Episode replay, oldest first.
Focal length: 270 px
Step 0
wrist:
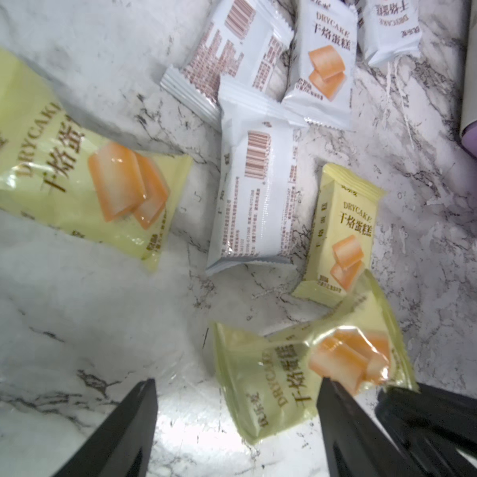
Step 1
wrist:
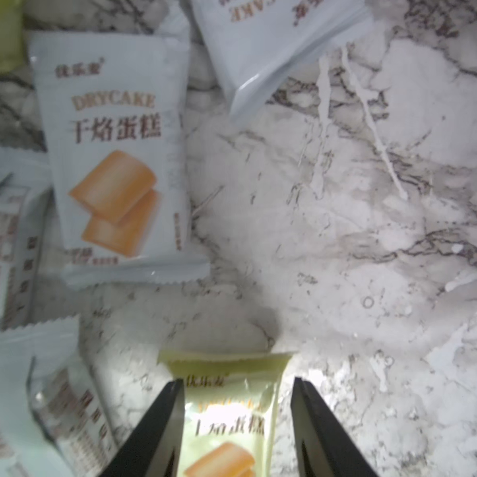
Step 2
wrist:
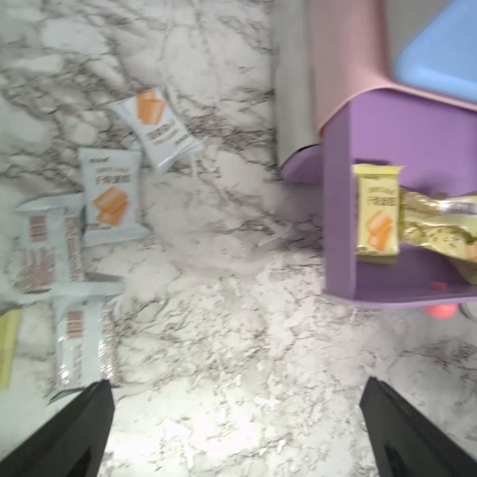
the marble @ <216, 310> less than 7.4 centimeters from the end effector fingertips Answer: no
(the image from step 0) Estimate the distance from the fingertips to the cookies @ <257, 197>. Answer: 8.1 centimeters
